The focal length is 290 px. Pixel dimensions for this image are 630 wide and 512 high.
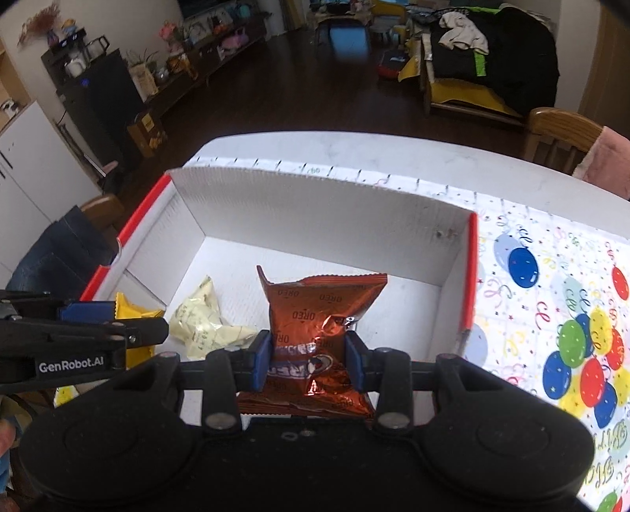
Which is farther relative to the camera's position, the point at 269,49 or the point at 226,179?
the point at 269,49

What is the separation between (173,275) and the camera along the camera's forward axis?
30.1 centimetres

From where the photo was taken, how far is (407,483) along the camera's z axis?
0.128ft

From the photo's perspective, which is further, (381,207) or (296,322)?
(381,207)

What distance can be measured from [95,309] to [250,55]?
3829 millimetres

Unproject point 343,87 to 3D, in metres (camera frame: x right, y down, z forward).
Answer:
(0.265, -1.408, 1.971)

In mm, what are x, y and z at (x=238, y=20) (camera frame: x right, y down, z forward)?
(-911, -3210, 2700)

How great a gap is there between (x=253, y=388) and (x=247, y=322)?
189 mm

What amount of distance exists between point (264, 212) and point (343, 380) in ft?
0.602

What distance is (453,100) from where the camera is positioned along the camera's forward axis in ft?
4.738

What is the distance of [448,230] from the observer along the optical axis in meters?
0.202

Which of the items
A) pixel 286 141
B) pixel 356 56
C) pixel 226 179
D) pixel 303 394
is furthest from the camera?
pixel 356 56

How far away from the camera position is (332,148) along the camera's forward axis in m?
0.401

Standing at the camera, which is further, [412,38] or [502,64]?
[412,38]

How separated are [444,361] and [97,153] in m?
2.523

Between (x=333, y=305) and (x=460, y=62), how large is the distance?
1.716 m

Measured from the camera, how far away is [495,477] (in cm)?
3.4

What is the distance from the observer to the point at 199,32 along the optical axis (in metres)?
2.325

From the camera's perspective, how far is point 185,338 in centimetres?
23.7

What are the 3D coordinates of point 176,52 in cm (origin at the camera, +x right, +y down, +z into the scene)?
(-134.0, -217.7, 213.1)

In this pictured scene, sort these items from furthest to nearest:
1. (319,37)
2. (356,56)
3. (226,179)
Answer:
(319,37), (356,56), (226,179)

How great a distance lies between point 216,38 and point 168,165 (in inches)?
75.38

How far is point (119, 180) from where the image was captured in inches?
70.58
